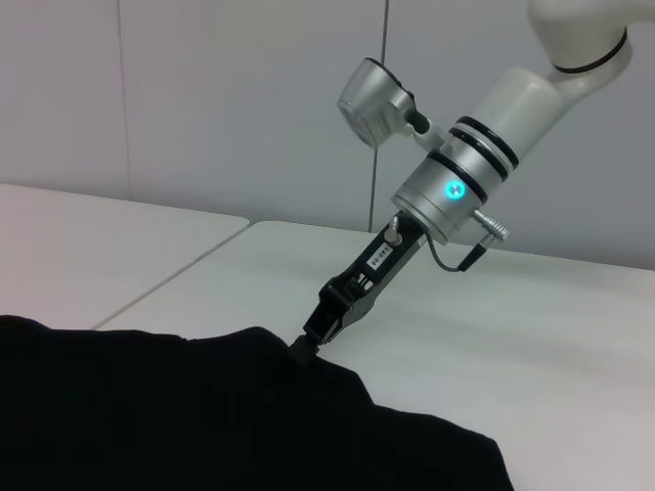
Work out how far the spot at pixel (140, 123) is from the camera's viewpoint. It's about 90.9 cm away.
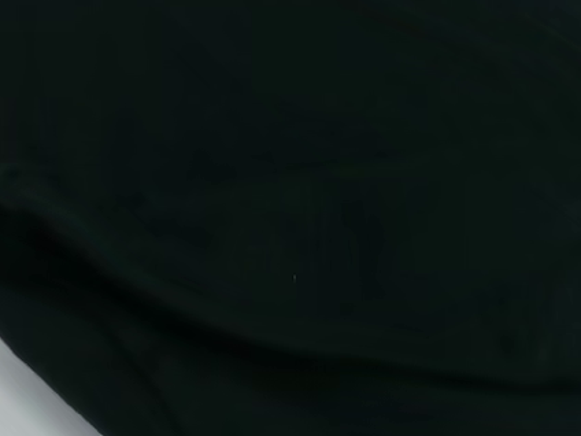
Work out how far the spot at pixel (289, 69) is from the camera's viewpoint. It's about 35.7 cm away.
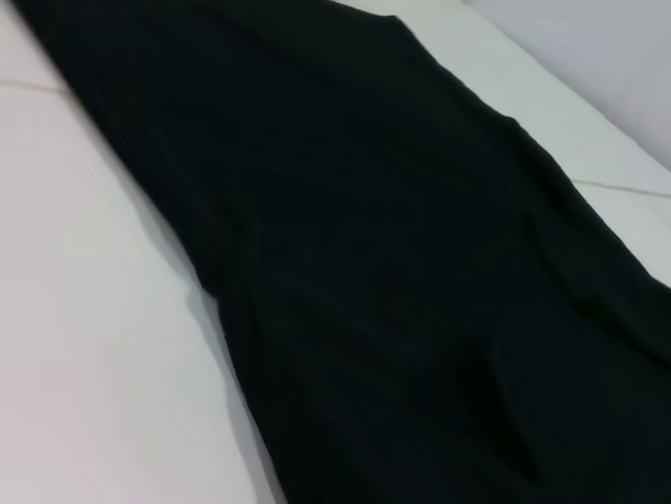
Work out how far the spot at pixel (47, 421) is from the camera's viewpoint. It's about 21.2 cm away.
